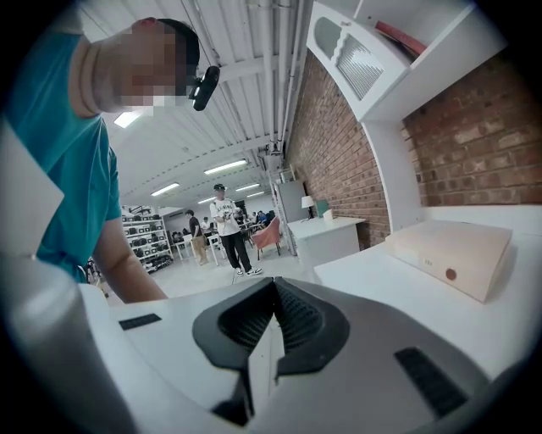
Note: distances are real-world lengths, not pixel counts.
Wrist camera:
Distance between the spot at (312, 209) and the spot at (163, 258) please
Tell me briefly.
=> About 5.42 m.
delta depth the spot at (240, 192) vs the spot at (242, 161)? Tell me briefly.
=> That's about 0.94 m.
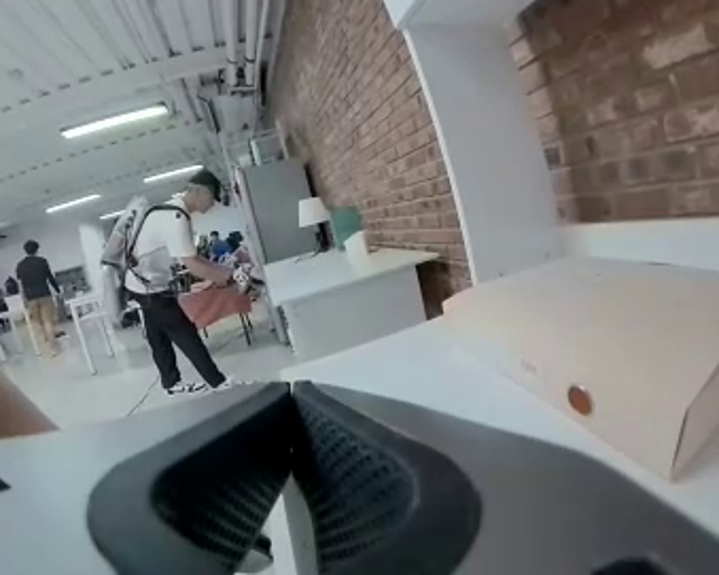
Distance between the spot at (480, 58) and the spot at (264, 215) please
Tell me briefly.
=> About 2.10 m.
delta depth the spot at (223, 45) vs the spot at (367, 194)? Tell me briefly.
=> That's about 0.75 m.
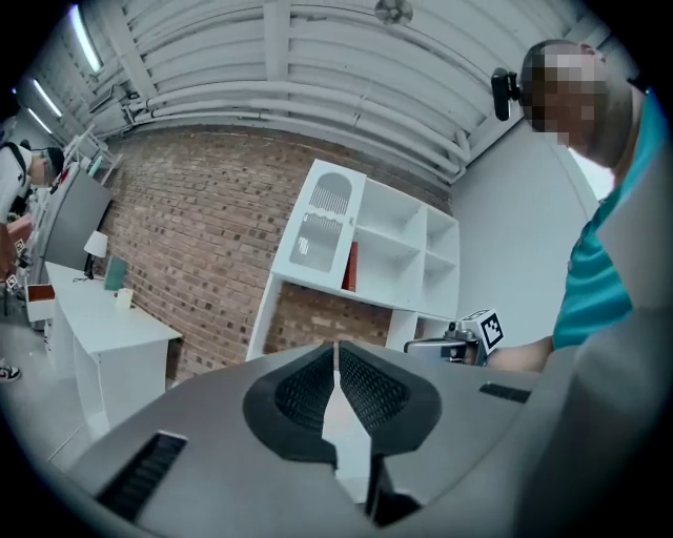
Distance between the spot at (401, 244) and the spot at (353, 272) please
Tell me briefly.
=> About 0.30 m.
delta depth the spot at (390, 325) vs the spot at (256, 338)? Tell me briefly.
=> That's about 0.33 m.
